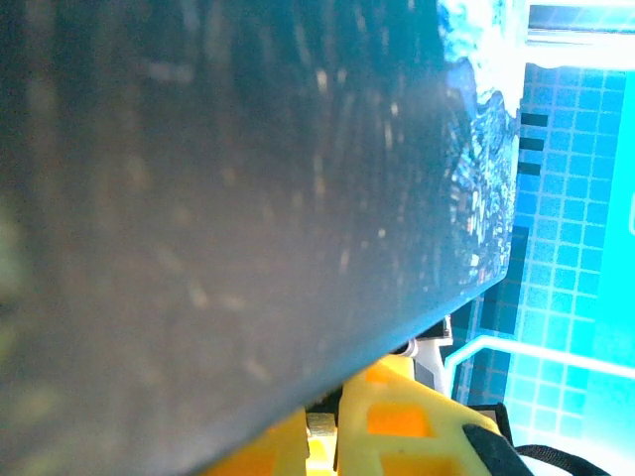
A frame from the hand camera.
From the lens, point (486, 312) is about 62 cm away.
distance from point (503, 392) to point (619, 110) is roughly 50 cm
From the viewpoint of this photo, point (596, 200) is 62 cm away.
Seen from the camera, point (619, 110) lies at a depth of 63 cm.
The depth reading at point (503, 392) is 60 cm.
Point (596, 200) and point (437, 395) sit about 70 cm from each other.
